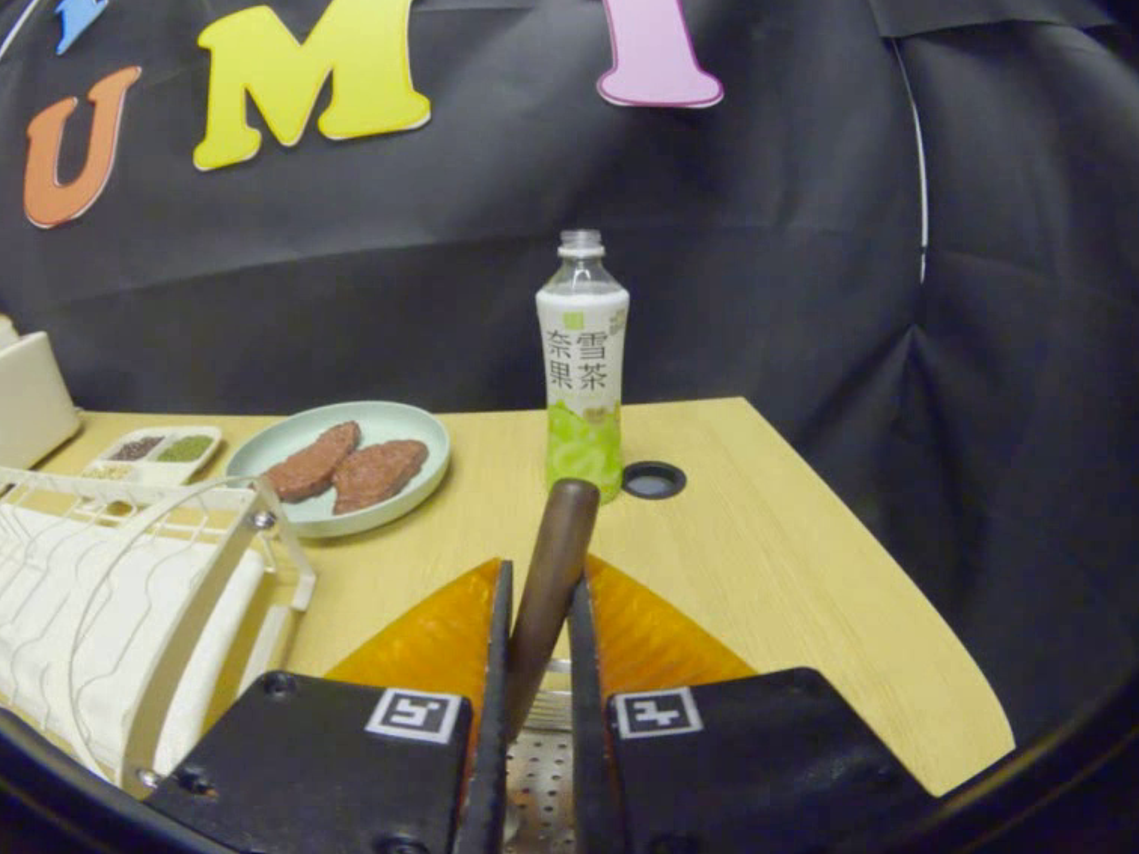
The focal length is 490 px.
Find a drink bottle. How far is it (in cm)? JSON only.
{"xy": [583, 366], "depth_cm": 29.0}
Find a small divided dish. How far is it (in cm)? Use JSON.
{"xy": [158, 451], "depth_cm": 40.3}
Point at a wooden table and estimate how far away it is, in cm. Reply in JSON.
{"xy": [770, 556], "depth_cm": 27.0}
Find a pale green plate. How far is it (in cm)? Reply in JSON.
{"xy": [274, 448], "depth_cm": 41.6}
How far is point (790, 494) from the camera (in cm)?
33.2
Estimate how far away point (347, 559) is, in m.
0.287
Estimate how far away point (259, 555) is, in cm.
26.8
